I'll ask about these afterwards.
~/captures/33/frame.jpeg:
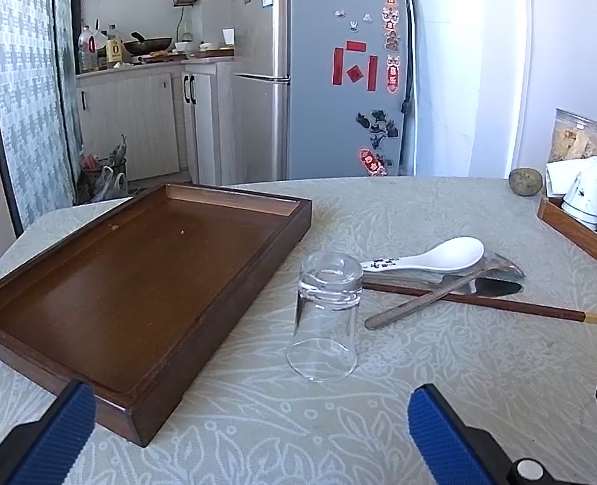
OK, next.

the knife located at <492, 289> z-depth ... 30.6 cm
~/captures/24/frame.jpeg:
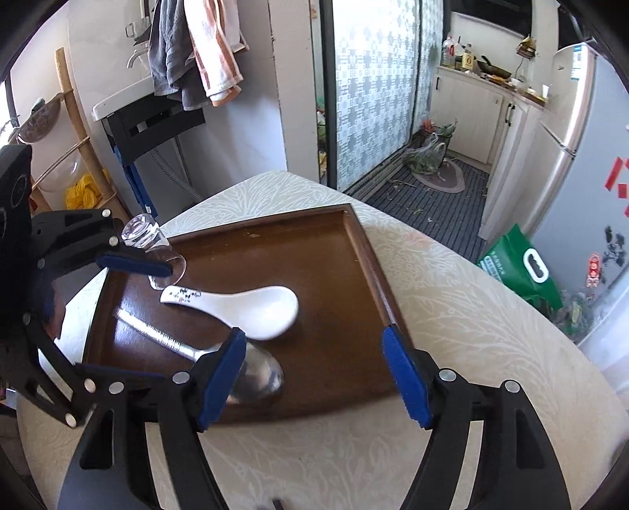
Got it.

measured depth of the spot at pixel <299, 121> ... 54.9 cm
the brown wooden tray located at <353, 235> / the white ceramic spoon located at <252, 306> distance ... 11.1 cm
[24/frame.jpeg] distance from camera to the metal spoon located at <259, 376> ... 13.6 cm
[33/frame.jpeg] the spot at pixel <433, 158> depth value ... 105.0 cm
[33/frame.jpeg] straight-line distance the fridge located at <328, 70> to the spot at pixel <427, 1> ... 37.9 cm
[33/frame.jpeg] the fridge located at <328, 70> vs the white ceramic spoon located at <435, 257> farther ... the fridge
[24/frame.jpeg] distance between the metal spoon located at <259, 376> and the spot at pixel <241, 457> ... 6.5 cm
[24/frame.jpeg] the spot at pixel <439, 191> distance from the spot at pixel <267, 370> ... 145.1 cm
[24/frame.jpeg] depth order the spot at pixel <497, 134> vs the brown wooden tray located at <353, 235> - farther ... the spot at pixel <497, 134>
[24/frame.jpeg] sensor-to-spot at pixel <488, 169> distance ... 140.3 cm
